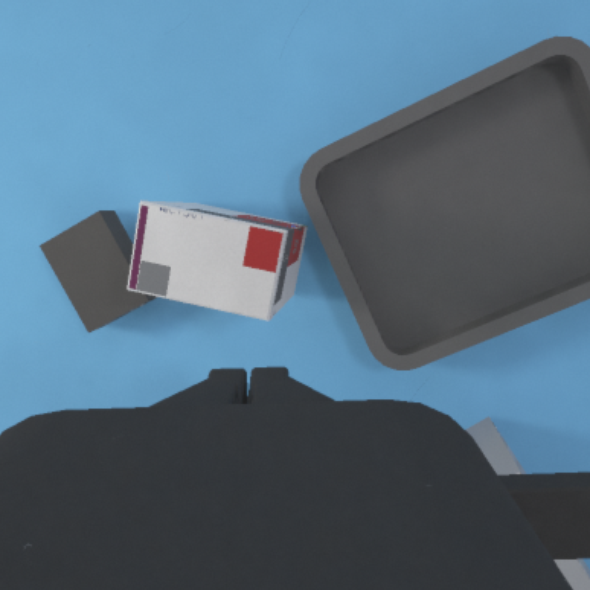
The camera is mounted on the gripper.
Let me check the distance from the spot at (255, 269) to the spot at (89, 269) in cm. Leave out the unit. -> 9
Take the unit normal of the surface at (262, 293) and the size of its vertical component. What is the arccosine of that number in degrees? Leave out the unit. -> 1
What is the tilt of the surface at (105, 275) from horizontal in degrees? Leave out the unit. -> 0
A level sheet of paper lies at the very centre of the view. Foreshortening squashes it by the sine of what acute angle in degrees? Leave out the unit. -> 80
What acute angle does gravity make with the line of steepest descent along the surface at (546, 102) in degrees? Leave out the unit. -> 90
